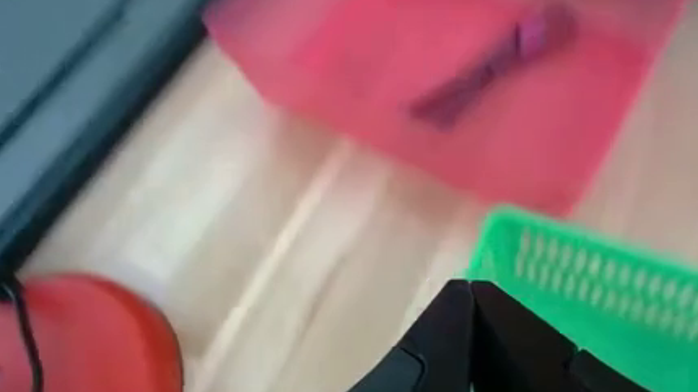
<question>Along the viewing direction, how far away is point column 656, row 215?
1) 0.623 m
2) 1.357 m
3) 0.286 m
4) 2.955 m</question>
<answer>3</answer>
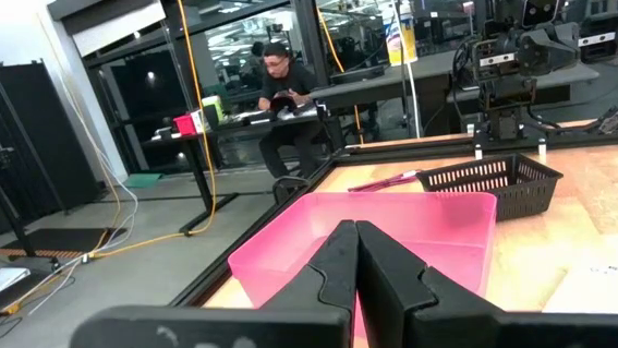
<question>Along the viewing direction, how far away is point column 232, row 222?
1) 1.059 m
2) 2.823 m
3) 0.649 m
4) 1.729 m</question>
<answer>2</answer>
